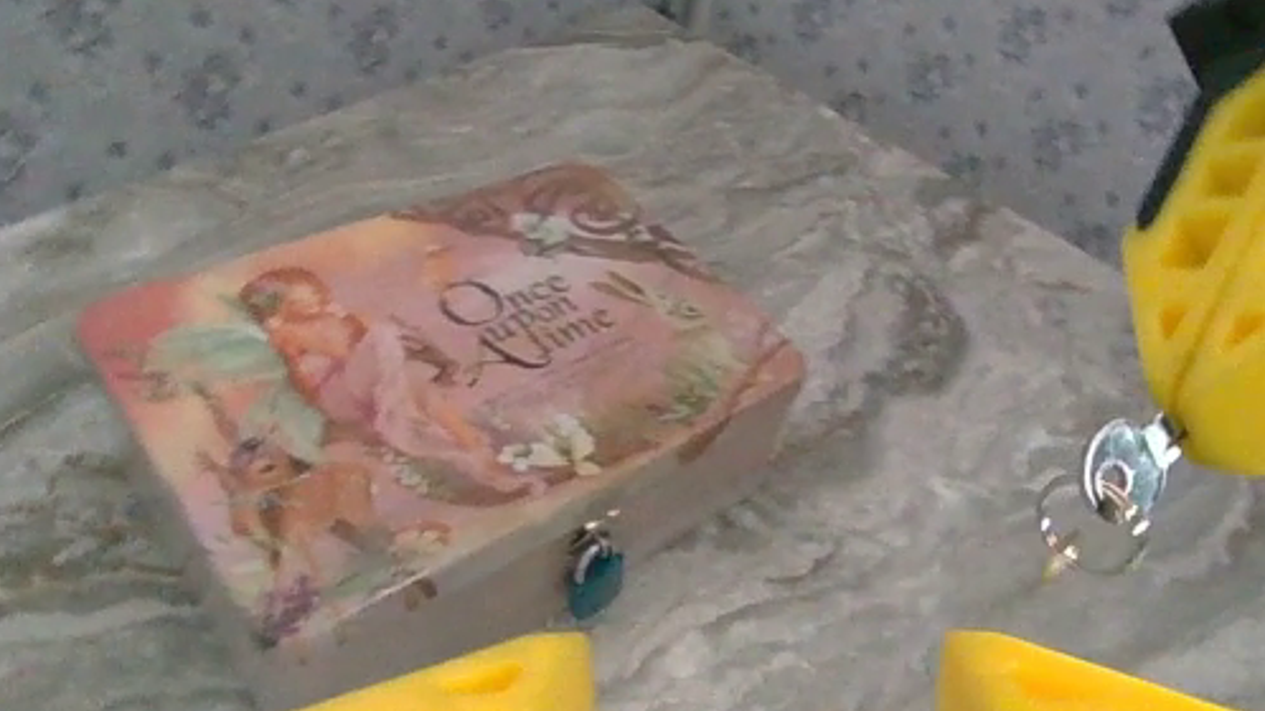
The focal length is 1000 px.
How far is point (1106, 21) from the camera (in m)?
0.709
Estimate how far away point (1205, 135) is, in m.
0.164
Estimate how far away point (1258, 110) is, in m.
0.159
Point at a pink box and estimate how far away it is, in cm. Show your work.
Location: (433, 389)
Edges: (174, 508), (767, 319)
Span in pixels = sqrt((767 - 174)^2 + (508 - 319)^2) = 622 px
True span ≈ 24.6 cm
Distance from the camera = focal length * true span / span in pixels = 1000 * 24.6 / 622 = 39.5 cm
